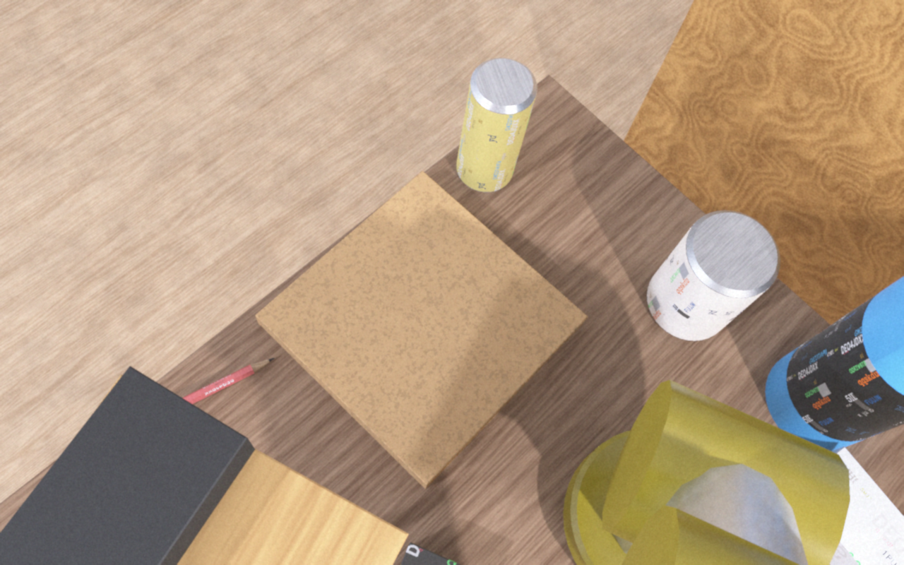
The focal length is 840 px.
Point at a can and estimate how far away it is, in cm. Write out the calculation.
Location: (495, 123)
Opposite edges: (464, 119), (525, 130)
Span in the image = √((525 − 464)² + (130 − 119)²) = 62 px
True span ≈ 5.0 cm
Depth = focal length × true span / span in the image = 840 × 5.0 / 62 = 67.7 cm
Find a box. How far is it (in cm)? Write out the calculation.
Location: (421, 325)
Opposite edges: (339, 242), (506, 402)
Span in the image = √((506 − 339)² + (402 − 242)²) = 231 px
True span ≈ 19.5 cm
Depth = focal length × true span / span in the image = 840 × 19.5 / 231 = 70.9 cm
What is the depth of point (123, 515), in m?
0.38
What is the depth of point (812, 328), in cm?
74.1
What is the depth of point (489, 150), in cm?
69.6
